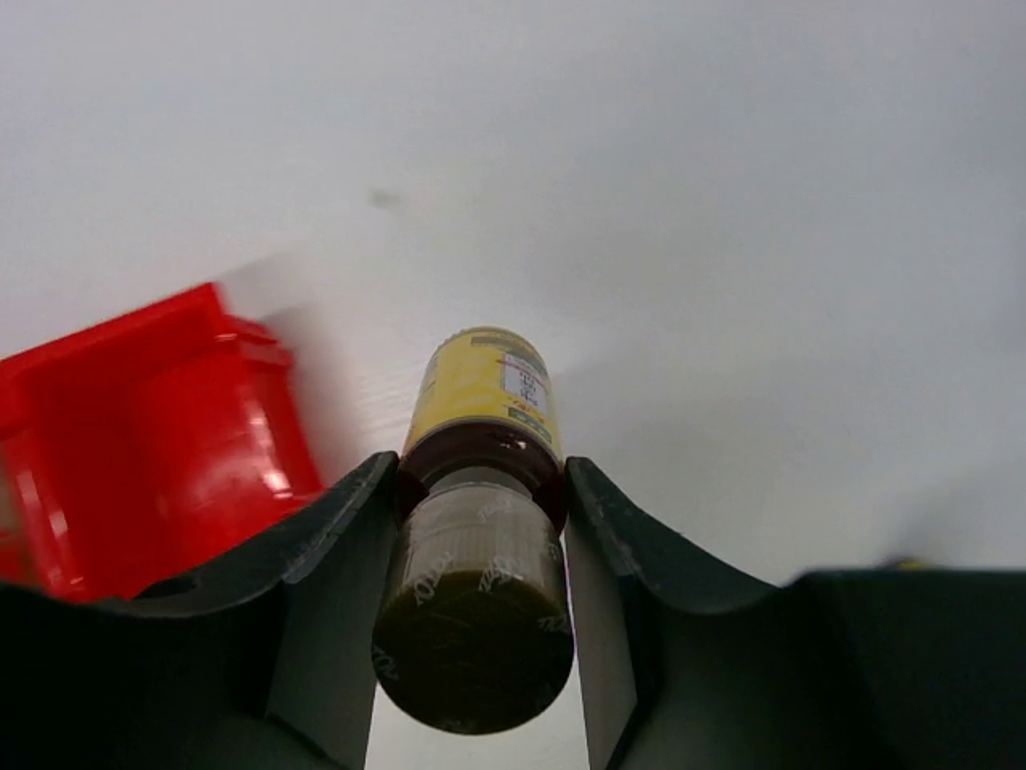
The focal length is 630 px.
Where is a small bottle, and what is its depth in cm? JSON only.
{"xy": [472, 656], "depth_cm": 9.0}
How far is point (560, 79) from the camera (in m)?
0.374
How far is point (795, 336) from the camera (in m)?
0.361
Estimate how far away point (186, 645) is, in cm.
5.2
